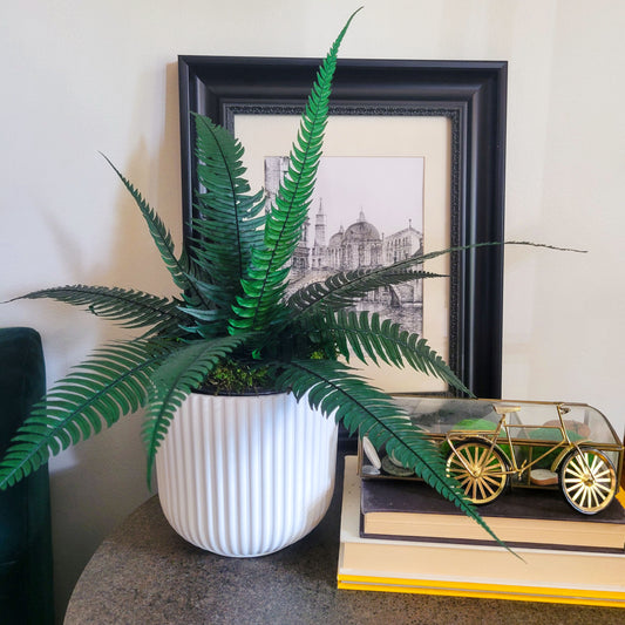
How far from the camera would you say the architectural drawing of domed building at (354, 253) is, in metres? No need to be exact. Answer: Close to 0.82 metres.
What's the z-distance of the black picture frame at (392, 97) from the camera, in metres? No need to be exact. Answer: Its depth is about 0.80 metres.
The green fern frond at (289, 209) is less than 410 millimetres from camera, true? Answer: no
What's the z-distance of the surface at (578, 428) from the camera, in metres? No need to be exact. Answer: Looks like 0.69 metres.
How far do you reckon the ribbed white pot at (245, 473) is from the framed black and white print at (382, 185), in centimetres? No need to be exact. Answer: Somewhere around 33 centimetres.
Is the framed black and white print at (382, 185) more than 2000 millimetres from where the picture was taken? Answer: no
